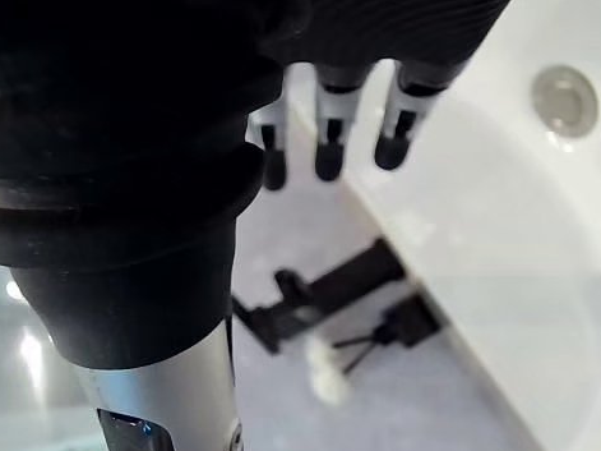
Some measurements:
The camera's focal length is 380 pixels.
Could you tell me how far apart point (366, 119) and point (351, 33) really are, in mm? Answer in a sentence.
The distance separating point (366, 119) and point (351, 33) is roughly 332 mm.

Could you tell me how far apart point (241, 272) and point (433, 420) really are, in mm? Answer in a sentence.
The distance separating point (241, 272) and point (433, 420) is roughly 283 mm.

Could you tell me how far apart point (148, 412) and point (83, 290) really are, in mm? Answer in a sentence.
The distance separating point (148, 412) and point (83, 290) is roughly 29 mm.

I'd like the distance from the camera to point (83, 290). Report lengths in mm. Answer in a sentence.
Seen from the camera, point (83, 290) lies at a depth of 61 mm.

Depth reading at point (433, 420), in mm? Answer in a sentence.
Point (433, 420) lies at roughly 416 mm from the camera.

